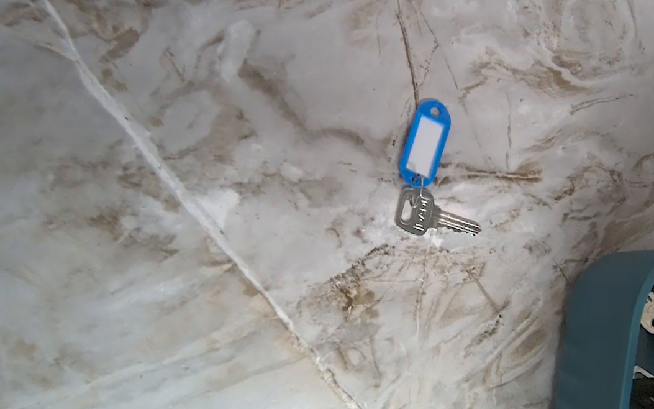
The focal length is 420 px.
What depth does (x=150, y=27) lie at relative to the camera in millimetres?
218

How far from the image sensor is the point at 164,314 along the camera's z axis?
0.695 ft

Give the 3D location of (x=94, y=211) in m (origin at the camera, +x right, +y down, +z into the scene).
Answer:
(-0.100, 0.004, 0.211)

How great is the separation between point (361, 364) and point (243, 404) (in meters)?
0.061

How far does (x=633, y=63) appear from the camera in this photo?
254mm

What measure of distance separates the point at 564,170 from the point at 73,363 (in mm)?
276

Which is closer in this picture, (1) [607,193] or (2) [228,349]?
(2) [228,349]

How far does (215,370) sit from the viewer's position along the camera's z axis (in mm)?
213

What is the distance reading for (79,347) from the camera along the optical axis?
8.16 inches

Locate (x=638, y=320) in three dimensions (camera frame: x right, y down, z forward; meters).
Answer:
(0.150, 0.052, 0.174)

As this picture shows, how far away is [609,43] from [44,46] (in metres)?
0.309

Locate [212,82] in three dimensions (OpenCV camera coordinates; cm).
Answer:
(-5.2, -5.4, 22.0)

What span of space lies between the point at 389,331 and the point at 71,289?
0.149 m

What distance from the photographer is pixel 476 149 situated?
0.236 meters

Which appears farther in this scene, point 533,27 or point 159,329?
point 533,27

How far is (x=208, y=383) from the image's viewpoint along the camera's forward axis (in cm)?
21.2

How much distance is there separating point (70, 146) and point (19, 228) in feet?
0.126

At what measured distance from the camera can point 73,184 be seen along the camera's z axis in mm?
211

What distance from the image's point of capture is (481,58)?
239 mm

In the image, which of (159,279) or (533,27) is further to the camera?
(533,27)

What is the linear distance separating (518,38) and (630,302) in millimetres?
156
